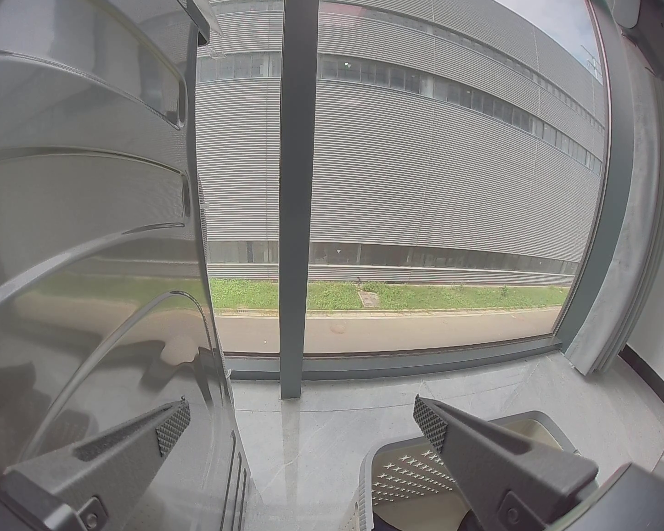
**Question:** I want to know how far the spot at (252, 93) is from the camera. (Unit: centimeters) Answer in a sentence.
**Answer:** The spot at (252, 93) appears at a camera distance of 49.2 centimeters.

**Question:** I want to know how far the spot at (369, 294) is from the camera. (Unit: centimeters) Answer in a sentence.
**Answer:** The spot at (369, 294) appears at a camera distance of 80.0 centimeters.

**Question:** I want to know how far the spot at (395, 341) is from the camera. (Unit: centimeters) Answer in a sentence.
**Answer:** The spot at (395, 341) appears at a camera distance of 89.7 centimeters.

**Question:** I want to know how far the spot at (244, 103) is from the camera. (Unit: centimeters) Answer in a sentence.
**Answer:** The spot at (244, 103) appears at a camera distance of 50.0 centimeters.

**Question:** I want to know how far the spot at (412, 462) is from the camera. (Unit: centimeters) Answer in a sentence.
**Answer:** The spot at (412, 462) appears at a camera distance of 31.2 centimeters.

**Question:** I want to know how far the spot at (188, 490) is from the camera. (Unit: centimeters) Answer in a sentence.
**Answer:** The spot at (188, 490) appears at a camera distance of 13.9 centimeters.

